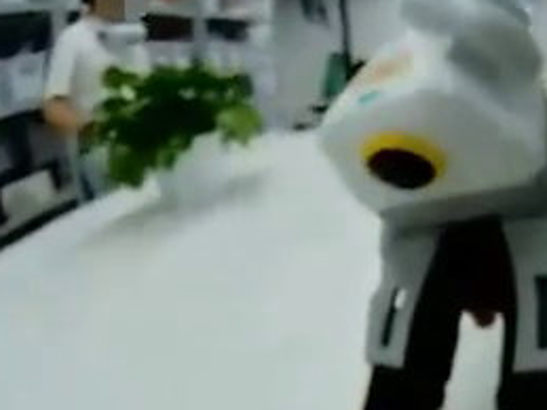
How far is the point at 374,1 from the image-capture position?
15.995 feet

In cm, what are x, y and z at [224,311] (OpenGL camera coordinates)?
(-4.6, -9.2, -39.6)

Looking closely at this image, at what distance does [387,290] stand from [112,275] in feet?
1.580

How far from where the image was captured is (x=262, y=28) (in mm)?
4485

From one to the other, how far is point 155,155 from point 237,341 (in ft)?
1.855

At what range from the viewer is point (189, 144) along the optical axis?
838 millimetres

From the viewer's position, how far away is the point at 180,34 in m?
3.536

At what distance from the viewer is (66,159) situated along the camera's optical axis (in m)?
2.788

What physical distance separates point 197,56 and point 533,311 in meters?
3.793

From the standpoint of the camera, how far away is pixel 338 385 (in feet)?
0.845

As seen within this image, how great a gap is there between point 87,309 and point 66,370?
0.430 feet

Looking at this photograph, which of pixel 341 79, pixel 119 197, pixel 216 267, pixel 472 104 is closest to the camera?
pixel 472 104

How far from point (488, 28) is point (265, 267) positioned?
1.270ft

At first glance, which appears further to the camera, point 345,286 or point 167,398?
point 345,286

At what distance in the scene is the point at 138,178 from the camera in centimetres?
85.5

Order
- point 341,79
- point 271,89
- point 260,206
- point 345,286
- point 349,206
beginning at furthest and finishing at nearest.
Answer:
point 271,89 → point 341,79 → point 260,206 → point 349,206 → point 345,286

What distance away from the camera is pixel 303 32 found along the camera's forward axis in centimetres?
479.7

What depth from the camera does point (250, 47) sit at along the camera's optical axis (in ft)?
14.110

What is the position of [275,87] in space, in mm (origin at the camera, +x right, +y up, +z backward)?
(-35, 1239, -4717)

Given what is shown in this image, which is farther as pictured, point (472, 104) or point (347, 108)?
point (347, 108)

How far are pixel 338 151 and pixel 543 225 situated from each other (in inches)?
2.98

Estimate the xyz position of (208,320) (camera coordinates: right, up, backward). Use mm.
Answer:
(-61, -97, -388)

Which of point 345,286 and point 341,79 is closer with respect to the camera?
point 345,286
